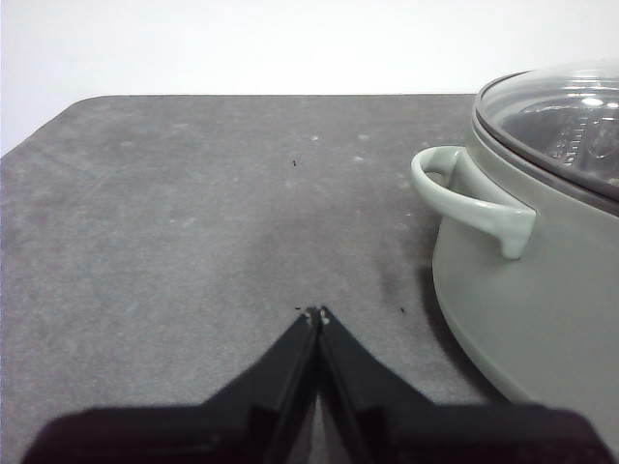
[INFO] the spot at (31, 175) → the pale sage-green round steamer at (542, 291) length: 50.1 centimetres
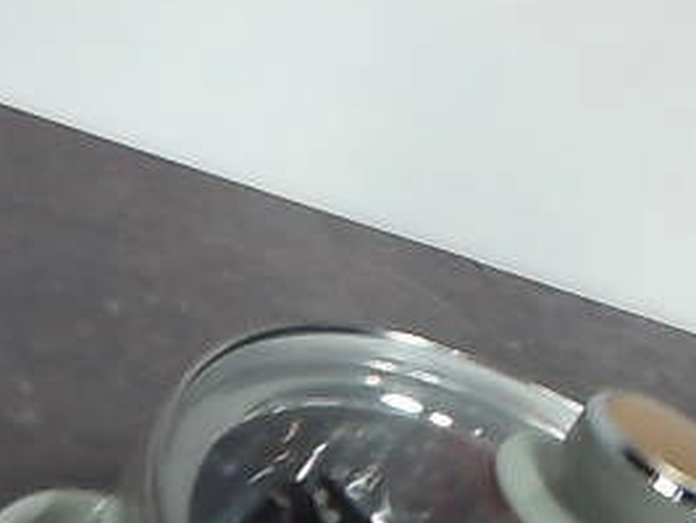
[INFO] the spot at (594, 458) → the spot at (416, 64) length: 62.0 centimetres
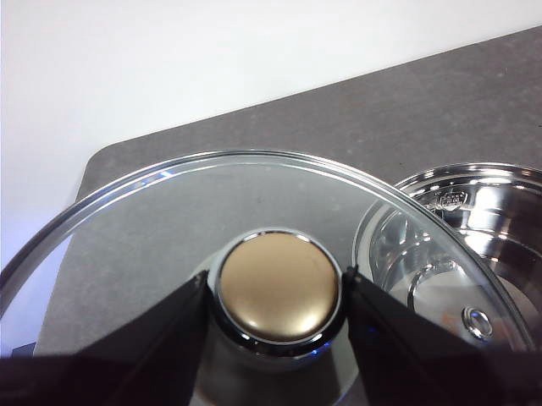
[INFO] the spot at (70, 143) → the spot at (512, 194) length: 81.9 centimetres
